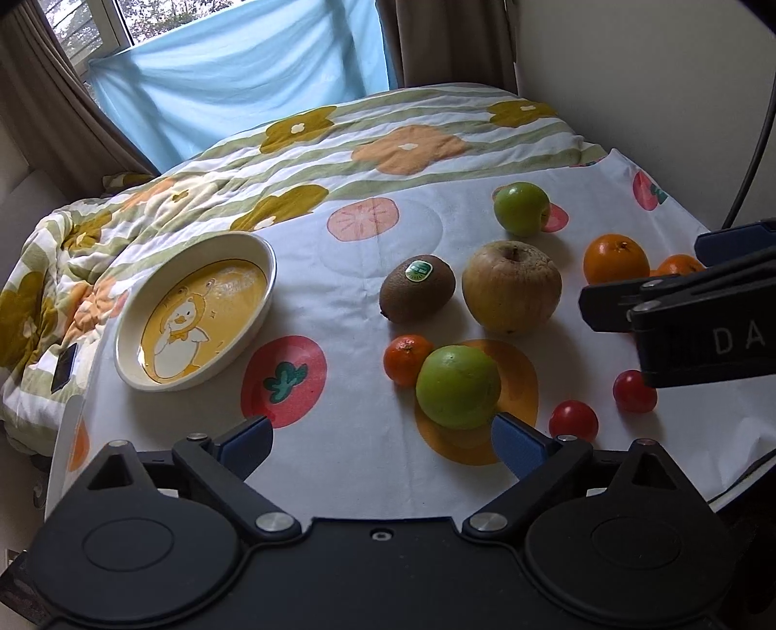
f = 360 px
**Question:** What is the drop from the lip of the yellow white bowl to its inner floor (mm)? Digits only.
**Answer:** 29

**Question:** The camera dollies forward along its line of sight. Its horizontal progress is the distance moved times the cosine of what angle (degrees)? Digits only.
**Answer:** 50

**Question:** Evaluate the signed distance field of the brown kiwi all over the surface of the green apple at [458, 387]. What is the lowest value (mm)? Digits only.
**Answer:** 55

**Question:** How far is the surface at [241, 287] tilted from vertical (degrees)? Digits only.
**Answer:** 88

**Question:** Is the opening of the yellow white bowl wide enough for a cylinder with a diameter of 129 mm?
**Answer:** Yes.

